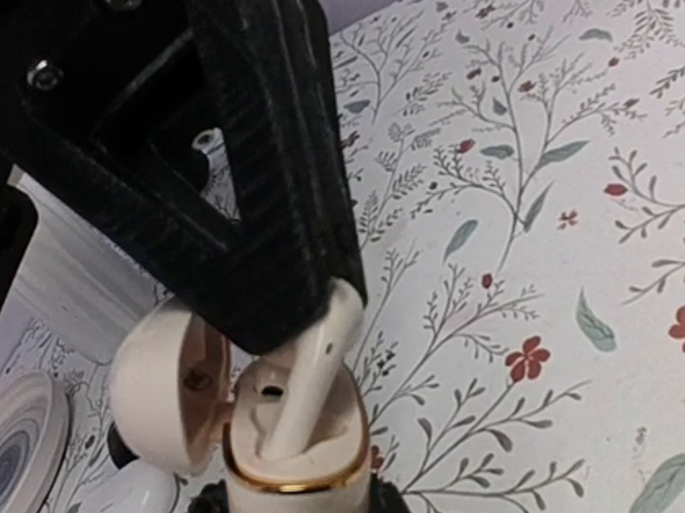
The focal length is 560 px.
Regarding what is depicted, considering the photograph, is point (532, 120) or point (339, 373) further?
point (532, 120)

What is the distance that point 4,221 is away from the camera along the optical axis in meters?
0.124

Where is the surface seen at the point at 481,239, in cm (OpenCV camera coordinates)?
(6.5, -0.8, 25.7)

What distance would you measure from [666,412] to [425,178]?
19.6 centimetres

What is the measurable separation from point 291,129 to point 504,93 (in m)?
0.282

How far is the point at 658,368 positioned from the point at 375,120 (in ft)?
0.953

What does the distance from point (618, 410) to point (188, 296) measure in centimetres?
14.8

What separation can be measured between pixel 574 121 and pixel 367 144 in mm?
158

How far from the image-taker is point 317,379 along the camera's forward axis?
76 millimetres

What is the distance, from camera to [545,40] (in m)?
0.337

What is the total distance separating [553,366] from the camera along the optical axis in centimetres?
19.2

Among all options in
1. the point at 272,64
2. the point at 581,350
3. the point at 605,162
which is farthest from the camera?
the point at 605,162

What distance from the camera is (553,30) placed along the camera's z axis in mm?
340

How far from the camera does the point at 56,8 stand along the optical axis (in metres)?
0.082

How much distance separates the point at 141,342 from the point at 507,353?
0.530 ft

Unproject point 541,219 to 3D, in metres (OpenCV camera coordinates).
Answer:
(0.091, -0.016, 0.242)

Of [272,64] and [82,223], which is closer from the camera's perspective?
[272,64]

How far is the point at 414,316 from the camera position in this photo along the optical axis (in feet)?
0.824

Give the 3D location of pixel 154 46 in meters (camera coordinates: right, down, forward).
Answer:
(-0.034, -0.038, 0.092)

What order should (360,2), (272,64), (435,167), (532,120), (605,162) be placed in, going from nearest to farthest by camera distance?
(272,64), (605,162), (532,120), (435,167), (360,2)

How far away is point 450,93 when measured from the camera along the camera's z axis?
0.365 metres

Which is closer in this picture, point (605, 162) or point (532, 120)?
point (605, 162)

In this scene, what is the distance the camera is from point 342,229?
0.291ft
